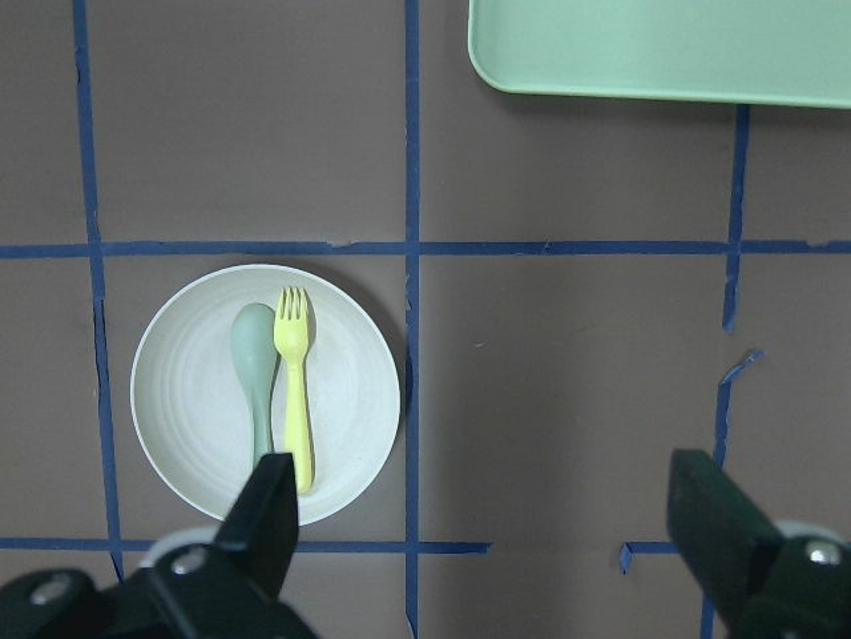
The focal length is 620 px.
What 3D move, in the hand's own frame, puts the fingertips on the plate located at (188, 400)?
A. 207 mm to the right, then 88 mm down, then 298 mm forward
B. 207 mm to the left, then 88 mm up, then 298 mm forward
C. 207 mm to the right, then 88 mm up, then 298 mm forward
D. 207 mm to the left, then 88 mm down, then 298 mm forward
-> D
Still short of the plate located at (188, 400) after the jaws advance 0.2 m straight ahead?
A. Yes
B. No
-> A
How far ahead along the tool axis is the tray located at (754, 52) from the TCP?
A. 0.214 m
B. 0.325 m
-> B
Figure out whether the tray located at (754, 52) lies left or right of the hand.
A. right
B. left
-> A
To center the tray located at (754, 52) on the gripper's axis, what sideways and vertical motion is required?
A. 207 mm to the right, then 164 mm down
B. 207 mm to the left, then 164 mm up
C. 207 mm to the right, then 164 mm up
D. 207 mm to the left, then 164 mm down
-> C
